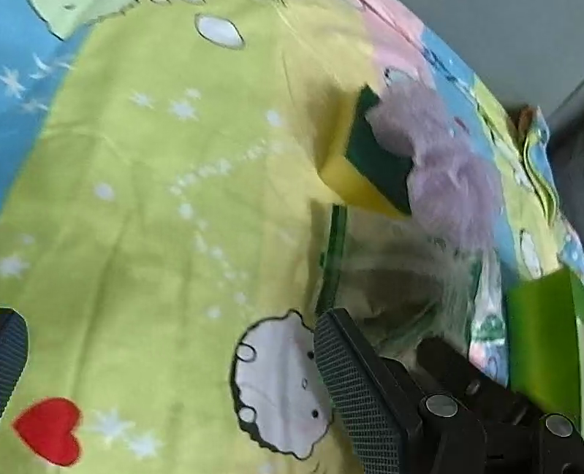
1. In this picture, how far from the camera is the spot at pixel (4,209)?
The camera is separated from the spot at pixel (4,209) by 0.146 metres.
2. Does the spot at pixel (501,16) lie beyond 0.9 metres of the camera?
No.
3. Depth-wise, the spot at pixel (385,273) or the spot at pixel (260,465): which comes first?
Of the spot at pixel (385,273) and the spot at pixel (260,465), the shallower in depth is the spot at pixel (260,465).
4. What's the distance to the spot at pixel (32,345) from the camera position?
The spot at pixel (32,345) is at a depth of 0.135 metres.
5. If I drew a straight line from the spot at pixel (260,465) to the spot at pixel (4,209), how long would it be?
Between the spot at pixel (260,465) and the spot at pixel (4,209), the distance is 0.149 metres.
